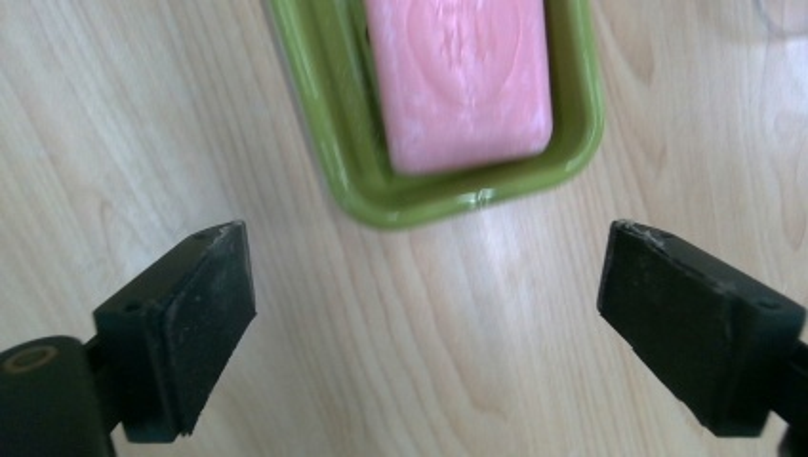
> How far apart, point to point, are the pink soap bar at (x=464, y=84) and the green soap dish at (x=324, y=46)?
approximately 4.6 centimetres
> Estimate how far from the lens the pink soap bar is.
approximately 11.6 centimetres
